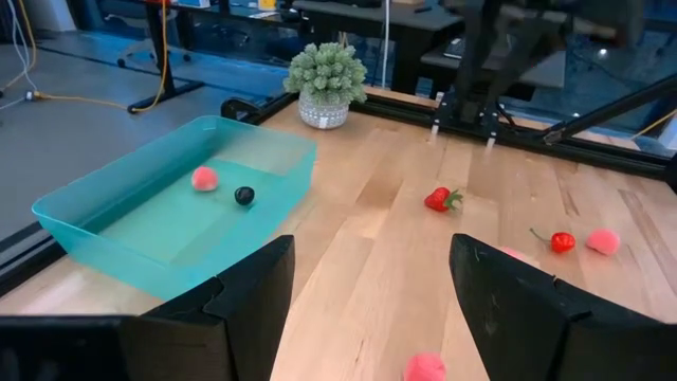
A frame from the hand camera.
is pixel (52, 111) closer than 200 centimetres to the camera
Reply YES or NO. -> NO
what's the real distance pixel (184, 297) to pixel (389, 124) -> 66.4 centimetres
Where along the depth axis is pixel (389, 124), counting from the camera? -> 69.8 centimetres
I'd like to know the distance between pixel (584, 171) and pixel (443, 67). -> 50.6 centimetres
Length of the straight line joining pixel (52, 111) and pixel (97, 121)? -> 44.8 centimetres
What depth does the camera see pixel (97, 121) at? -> 272.5 centimetres
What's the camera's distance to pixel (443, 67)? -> 96.9 centimetres
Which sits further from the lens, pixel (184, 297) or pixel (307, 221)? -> pixel (307, 221)
